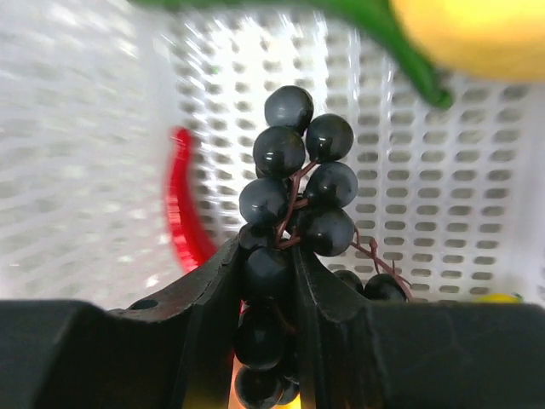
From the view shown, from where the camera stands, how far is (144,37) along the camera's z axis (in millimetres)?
165

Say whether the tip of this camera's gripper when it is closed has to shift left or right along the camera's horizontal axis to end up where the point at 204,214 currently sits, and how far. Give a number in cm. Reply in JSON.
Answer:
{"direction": "left", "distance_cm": 4.0}

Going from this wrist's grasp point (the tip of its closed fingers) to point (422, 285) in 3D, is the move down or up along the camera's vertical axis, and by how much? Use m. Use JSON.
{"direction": "down", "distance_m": 0.029}

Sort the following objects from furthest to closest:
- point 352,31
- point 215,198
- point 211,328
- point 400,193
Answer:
point 215,198 → point 400,193 → point 352,31 → point 211,328

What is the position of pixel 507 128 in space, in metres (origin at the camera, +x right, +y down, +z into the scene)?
(0.107, -0.035, 0.155)

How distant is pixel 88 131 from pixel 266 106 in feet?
0.262

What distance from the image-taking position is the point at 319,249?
0.397ft

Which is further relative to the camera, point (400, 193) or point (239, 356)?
point (400, 193)

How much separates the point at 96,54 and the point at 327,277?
137 millimetres

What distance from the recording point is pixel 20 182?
123mm

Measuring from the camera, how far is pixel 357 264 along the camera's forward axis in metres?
0.195

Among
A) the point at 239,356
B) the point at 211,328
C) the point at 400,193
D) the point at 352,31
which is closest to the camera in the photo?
the point at 211,328

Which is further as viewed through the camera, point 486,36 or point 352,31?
point 352,31

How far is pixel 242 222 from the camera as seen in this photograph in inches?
7.90

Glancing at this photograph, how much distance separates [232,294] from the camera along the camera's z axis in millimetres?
111

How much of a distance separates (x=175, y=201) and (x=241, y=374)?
3.98 inches

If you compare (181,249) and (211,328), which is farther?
(181,249)

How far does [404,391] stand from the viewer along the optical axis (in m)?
0.029

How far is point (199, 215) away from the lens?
20.5 centimetres

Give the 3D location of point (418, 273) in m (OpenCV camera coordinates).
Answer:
(0.079, 0.040, 0.189)

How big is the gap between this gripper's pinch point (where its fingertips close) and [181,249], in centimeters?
6.4

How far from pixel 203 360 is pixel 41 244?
0.321 feet

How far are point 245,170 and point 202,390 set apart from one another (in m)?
0.129

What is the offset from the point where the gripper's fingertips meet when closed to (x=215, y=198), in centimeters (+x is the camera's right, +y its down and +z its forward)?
(-3.3, -2.1, 4.9)

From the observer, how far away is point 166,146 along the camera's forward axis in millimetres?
183

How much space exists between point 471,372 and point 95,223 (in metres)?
0.158

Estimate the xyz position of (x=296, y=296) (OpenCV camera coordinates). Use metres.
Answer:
(0.005, 0.028, 0.102)
